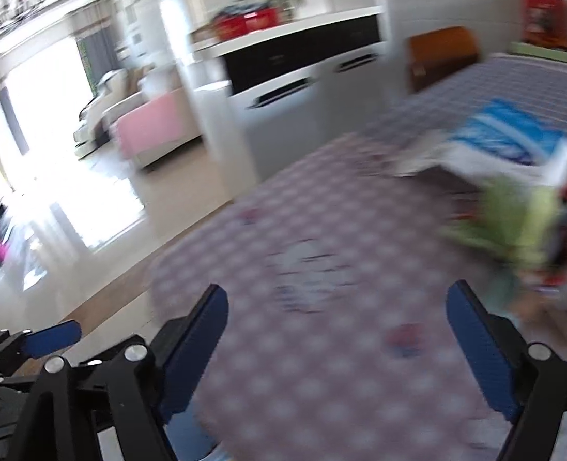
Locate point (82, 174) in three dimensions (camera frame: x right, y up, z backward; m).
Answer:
(-2.655, 0.650, -3.508)

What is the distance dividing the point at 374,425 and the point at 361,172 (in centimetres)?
27.3

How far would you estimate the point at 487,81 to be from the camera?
502mm

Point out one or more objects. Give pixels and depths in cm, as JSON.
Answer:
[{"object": "pink checked cloth", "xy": [333, 400], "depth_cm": 17.3}, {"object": "brown chair", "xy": [442, 56], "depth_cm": 70.1}]

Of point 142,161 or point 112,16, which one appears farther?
point 112,16

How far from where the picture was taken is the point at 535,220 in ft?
0.555

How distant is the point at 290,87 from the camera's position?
1.126 m

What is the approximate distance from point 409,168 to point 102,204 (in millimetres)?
2791

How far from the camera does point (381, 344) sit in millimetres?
192

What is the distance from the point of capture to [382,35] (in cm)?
128.0

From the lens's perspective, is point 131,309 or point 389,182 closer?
point 389,182

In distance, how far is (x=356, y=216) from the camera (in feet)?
0.979

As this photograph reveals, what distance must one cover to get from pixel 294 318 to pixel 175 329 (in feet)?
0.496

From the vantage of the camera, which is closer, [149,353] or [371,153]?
[149,353]

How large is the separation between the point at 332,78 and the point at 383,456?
133.8cm

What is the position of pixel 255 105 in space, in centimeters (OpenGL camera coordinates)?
(-11.2, 44.4, -107.8)

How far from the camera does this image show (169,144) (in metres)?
2.649

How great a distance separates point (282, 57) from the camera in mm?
1053
